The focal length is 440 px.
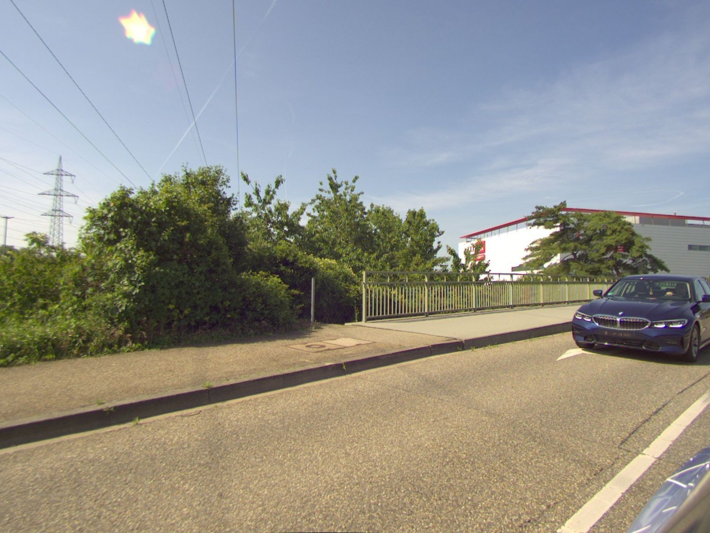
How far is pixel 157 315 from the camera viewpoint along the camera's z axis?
23.8 ft

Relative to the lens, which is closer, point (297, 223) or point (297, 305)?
point (297, 305)

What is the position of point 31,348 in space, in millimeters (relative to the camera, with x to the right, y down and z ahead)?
(-4533, 1104, 5907)

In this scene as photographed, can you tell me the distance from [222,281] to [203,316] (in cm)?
80

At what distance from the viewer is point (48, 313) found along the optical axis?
699cm

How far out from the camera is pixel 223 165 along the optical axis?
1161 cm

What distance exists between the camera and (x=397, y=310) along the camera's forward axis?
1159 cm

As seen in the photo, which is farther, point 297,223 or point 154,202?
point 297,223

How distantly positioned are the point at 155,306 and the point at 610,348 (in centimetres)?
826

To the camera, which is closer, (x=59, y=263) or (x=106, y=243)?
(x=106, y=243)

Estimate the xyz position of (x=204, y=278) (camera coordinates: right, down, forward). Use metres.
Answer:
(-2.73, 0.21, 7.82)

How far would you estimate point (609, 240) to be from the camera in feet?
136

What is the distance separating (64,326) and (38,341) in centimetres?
48

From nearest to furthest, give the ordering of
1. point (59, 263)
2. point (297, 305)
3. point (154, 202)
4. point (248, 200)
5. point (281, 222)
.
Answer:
point (154, 202) < point (59, 263) < point (297, 305) < point (248, 200) < point (281, 222)

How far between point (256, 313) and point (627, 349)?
7.01 metres

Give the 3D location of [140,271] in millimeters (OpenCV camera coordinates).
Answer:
(-3556, 78, 7080)

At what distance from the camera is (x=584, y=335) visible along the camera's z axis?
8.41 meters

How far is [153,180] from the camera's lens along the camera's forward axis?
1112 cm

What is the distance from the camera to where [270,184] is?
15630 millimetres

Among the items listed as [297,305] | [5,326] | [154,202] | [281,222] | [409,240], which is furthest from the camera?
[409,240]

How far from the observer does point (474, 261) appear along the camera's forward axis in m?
17.4

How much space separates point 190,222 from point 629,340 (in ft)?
26.5

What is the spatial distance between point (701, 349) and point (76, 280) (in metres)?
11.7
